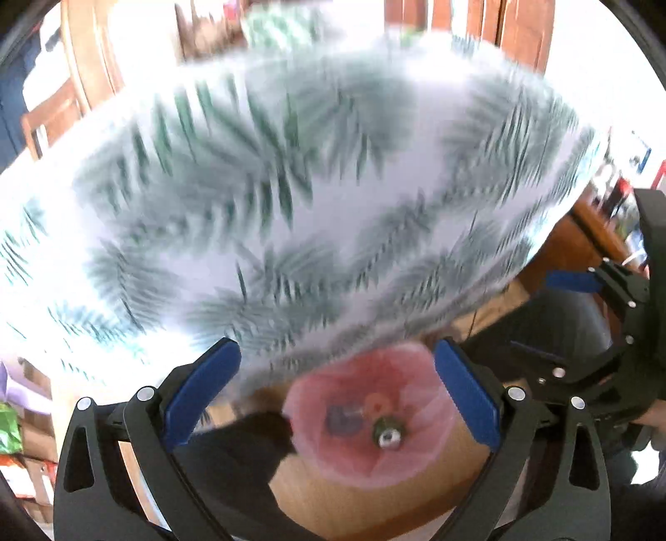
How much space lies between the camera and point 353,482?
330 mm

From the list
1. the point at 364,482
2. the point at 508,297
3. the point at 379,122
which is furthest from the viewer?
the point at 508,297

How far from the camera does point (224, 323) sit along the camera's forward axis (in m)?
0.215

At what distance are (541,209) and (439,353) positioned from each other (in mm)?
287

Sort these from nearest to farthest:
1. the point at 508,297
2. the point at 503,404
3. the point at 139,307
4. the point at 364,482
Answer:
the point at 503,404
the point at 139,307
the point at 364,482
the point at 508,297

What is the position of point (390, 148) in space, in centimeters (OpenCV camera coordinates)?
(3.2, -6.6, 12.3)

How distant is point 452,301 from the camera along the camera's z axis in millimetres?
391

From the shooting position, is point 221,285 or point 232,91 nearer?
point 232,91

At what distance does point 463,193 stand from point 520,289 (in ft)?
3.120

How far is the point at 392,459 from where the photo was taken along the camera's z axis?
0.396m

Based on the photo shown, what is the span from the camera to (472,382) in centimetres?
7.4

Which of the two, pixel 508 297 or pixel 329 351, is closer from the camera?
pixel 329 351

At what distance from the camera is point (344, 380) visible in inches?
23.79

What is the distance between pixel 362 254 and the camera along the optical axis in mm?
197

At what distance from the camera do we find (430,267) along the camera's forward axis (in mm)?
258

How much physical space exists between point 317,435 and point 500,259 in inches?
17.91

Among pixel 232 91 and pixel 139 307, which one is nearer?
pixel 232 91

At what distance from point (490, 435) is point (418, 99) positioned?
0.146 meters

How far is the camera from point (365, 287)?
244mm

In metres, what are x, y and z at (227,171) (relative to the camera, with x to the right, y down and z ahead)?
(-0.047, -0.045, 0.104)

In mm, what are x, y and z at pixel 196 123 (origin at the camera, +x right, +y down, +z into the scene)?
(-55, -60, 81)

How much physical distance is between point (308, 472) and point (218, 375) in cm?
69.8

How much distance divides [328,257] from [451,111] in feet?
0.423
